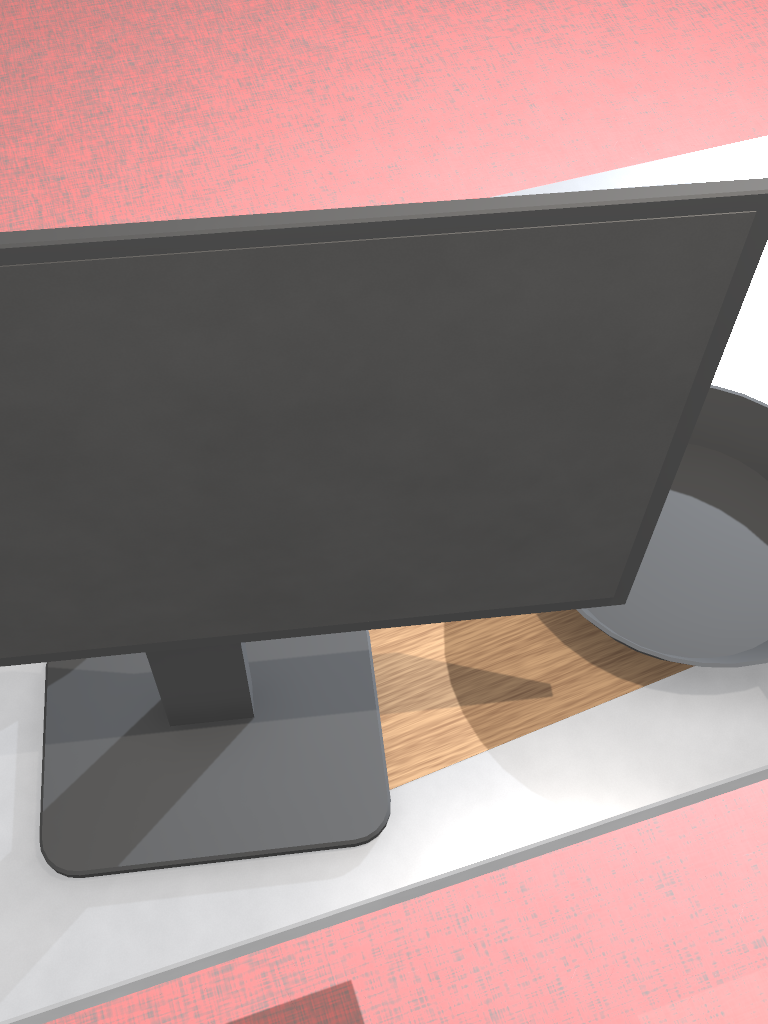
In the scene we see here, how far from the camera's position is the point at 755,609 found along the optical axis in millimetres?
838

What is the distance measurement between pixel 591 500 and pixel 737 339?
1.511 feet

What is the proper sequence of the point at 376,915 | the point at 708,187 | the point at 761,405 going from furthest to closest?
the point at 376,915 > the point at 761,405 > the point at 708,187

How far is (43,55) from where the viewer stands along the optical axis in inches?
101.12

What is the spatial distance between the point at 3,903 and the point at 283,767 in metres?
0.187

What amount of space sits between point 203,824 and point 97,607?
0.195m

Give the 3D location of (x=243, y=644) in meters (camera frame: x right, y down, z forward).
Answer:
(-0.086, 0.081, 0.721)

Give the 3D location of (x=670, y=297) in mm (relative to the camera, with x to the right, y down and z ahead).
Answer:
(113, -85, 468)

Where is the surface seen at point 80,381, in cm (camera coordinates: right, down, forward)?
(-12.0, -5.1, 46.7)

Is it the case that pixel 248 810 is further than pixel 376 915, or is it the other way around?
pixel 376 915

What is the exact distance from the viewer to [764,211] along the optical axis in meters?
0.435

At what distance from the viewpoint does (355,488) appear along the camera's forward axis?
553 millimetres

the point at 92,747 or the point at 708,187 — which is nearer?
the point at 708,187

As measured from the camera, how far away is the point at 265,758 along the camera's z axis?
2.508ft

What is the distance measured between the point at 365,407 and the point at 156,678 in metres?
0.288

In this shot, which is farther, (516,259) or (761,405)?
(761,405)

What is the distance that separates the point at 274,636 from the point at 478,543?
13.6cm

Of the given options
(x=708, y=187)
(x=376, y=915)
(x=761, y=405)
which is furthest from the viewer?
(x=376, y=915)

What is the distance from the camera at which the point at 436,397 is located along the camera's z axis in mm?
503

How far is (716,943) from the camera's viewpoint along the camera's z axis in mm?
1572

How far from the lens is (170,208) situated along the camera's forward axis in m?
2.316

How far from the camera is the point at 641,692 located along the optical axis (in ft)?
2.645

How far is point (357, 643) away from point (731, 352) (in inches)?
16.16
